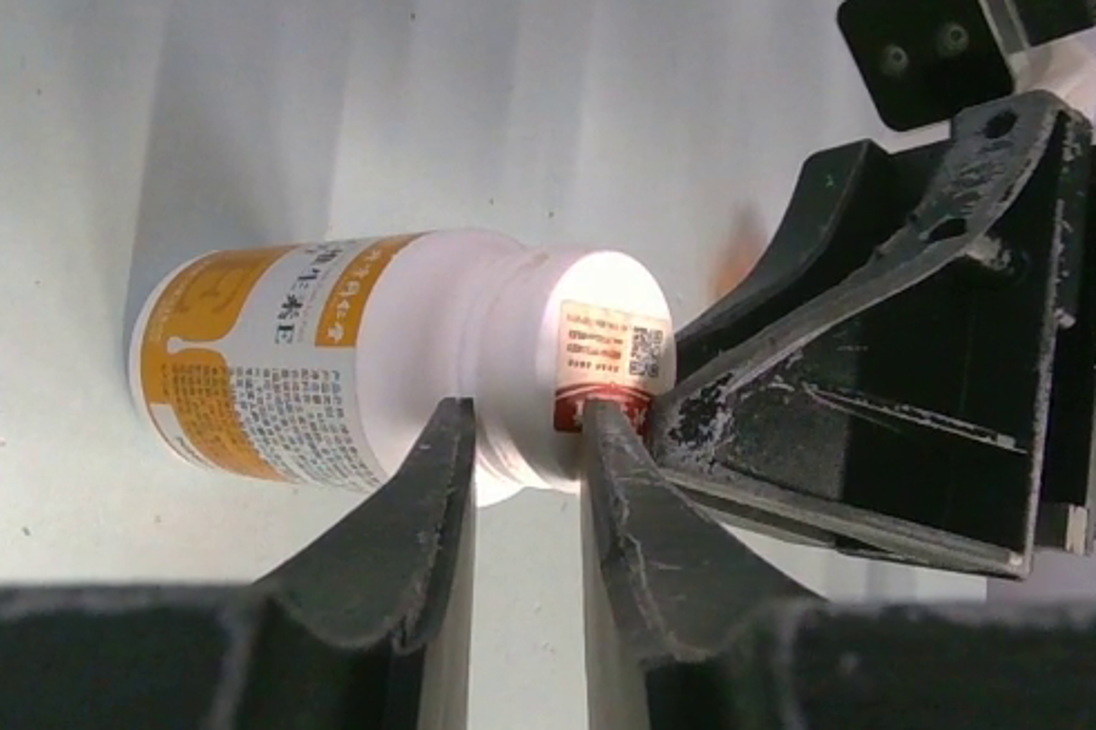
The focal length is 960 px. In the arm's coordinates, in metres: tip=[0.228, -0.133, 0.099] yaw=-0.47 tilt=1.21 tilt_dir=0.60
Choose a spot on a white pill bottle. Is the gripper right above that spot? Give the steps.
White pill bottle: pixel (306, 342)
Where the gripper would land: (536, 427)
Error right in the picture ≈ -0.014 m
Error up in the picture ≈ 0.014 m
Picture right, in the arm's axes = (cos(yaw), sin(yaw)) = (cos(-0.47), sin(-0.47)) = (0.892, -0.453)
Picture up, in the arm's axes = (-sin(yaw), cos(yaw)) = (0.453, 0.892)
Move = error right × picture right + error up × picture up = -0.014 × (0.892, -0.453) + 0.014 × (0.453, 0.892) = (-0.006, 0.019) m
Target = tip + move = (0.228, -0.133) + (-0.006, 0.019) = (0.222, -0.114) m
Length of the move = √((-0.006)² + 0.019²) = 0.01992 m
Lined up (within 0.02 m)? 0.01992 < 0.02, so yes
